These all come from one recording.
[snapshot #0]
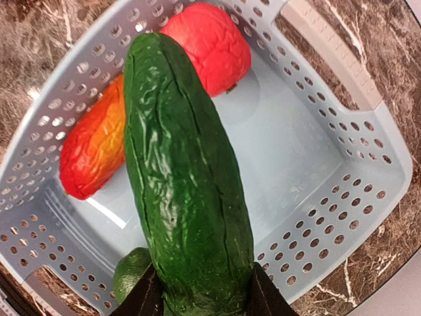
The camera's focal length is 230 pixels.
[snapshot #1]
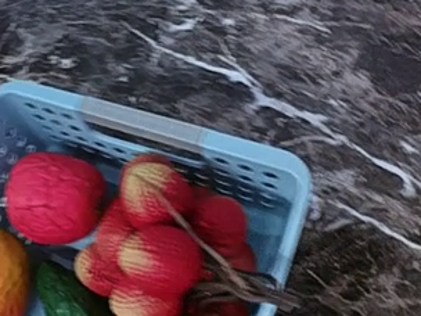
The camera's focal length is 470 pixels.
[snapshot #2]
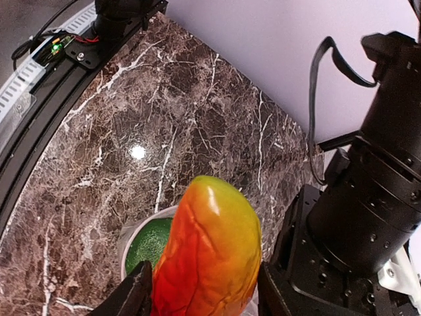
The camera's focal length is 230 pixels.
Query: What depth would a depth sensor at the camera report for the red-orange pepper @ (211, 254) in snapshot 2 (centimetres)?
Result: About 7.6 centimeters
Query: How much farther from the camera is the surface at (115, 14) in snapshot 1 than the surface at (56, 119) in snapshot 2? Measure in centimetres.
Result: 10.7 centimeters
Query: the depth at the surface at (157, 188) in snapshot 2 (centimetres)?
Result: About 37.3 centimeters
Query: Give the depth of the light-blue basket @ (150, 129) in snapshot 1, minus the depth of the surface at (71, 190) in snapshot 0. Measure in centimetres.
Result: 10.5 centimeters
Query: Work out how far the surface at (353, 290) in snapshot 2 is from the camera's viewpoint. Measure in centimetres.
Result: About 7.4 centimeters
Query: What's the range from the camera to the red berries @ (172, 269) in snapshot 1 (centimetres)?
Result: About 21.4 centimeters
